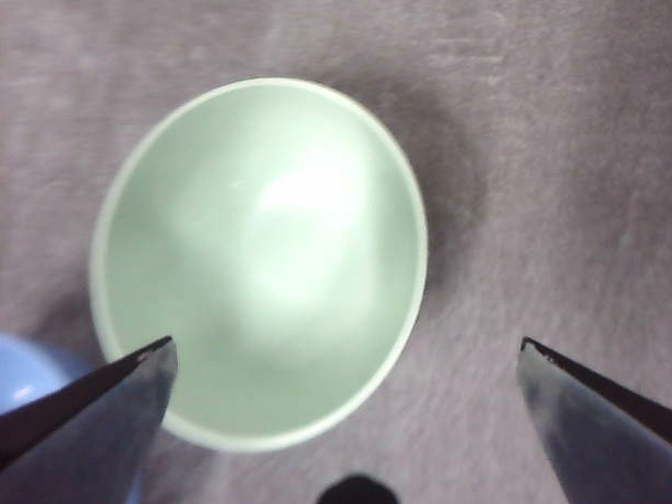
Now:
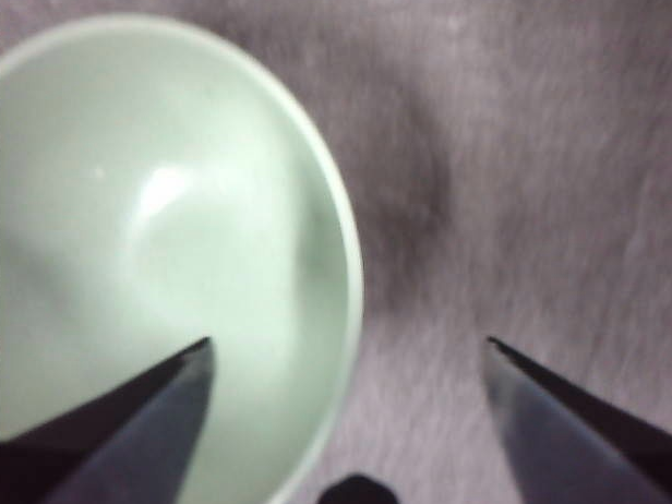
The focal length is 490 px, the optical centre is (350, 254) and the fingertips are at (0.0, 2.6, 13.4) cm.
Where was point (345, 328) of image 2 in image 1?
[410, 299]
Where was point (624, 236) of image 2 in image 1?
[618, 233]
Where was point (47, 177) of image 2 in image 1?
[195, 183]
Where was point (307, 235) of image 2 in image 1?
[387, 229]
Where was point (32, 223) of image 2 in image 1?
[178, 215]
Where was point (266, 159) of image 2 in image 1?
[358, 175]
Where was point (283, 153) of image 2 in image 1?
[373, 170]
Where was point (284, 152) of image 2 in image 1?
[374, 170]
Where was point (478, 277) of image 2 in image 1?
[507, 262]
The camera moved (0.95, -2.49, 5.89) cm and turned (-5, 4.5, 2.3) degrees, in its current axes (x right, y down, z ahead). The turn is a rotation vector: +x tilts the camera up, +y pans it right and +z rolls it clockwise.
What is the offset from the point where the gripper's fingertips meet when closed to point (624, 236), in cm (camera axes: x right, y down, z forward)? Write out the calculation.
In image 1: (618, 233)
Lens distortion: small
Without the rotation = (618, 233) rotated by (5, -4.5, -2.3) degrees = (570, 182)
Disparity in x = 570 - 624 = -54 px
Pixels from centre = 570 - 350 = 220 px
Depth = (focal length * move right - pixels from centre * move ahead) / disparity = (490 * 0.95 - 220 * 5.89) / (-54) = (465.5 - 1295.8) / (-54) = -830.3 / (-54) = 15.4 cm
Right of the camera = (x - centre x) * depth / focal length = (624 - 350) * 15.4 / 490 = 8.6 cm
Down from the camera = (y - centre y) * depth / focal length = (236 - 254) * 15.4 / 490 = -0.6 cm
From the fingertips = (right, down, depth) - fingertips = (8.6, -0.6, 15.4) - (0.0, 2.6, 13.4) = (8.6, -3.2, 2.0) cm
Between the fingers? no
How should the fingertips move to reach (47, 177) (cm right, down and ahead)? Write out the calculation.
In image 1: (195, 183)
Lens distortion: small
Without the rotation = (195, 183) rotated by (5, -4.5, -2.3) degrees = (145, 143)
Disparity in x = 145 - 47 = 98 px
Pixels from centre = 145 - 350 = -205 px
Depth = (focal length * move right - pixels from centre * move ahead) / disparity = (490 * 0.95 - (-205) * 5.89) / 98 = (465.5 - (-1207.45)) / 98 = 1672.95 / 98 = 17.1 cm
Right of the camera = (x - centre x) * depth / focal length = (47 - 350) * 17.1 / 490 = -10.6 cm
Down from the camera = (y - centre y) * depth / focal length = (177 - 254) * 17.1 / 490 = -2.7 cm
From the fingertips = (right, down, depth) - fingertips = (-10.6, -2.7, 17.1) - (0.0, 2.6, 13.4) = (-10.6, -5.3, 3.7) cm
Between the fingers? no
